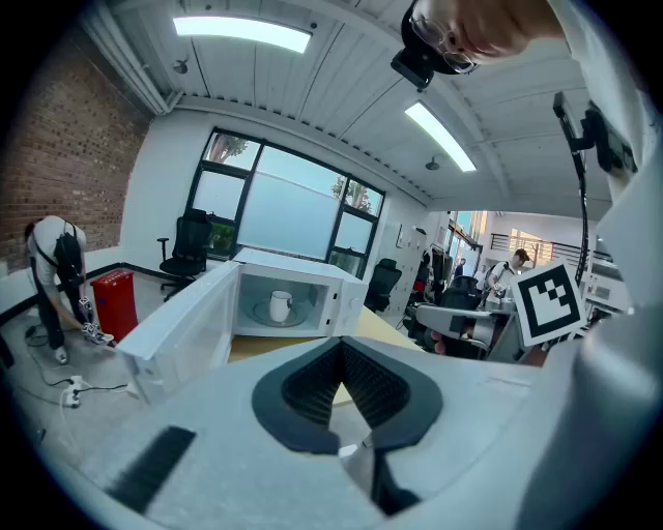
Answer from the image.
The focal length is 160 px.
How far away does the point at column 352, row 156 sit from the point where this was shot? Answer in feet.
8.0ft

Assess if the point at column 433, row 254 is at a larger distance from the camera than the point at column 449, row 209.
Yes

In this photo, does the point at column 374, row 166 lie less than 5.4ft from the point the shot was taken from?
No

